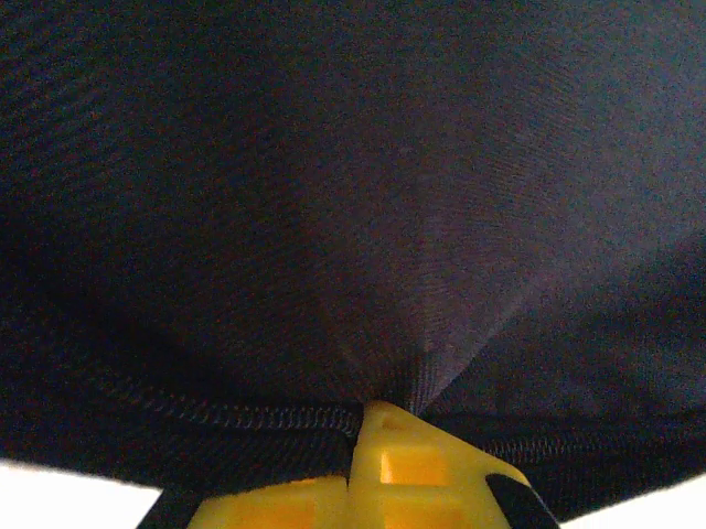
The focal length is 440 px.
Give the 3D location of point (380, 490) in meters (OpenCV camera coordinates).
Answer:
(0.005, 0.031, 0.060)

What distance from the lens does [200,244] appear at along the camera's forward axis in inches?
3.27

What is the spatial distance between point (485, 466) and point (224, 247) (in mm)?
59

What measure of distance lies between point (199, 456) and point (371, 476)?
1.07 inches

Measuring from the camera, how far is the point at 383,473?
6.9 centimetres

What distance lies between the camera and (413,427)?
0.258 feet

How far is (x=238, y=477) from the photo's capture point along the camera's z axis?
0.207ft

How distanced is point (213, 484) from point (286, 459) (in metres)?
0.012

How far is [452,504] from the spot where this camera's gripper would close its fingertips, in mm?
37

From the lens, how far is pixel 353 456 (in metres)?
0.069

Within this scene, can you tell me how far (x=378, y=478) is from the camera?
0.063 meters

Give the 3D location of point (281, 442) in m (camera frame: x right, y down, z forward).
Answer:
(-0.011, 0.030, 0.073)

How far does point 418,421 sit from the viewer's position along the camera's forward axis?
0.081 metres

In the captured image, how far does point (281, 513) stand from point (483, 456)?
0.032 meters

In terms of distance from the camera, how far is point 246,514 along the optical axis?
0.060 m

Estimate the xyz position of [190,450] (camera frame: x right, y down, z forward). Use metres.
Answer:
(-0.025, 0.029, 0.069)

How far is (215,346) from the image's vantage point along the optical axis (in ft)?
0.284
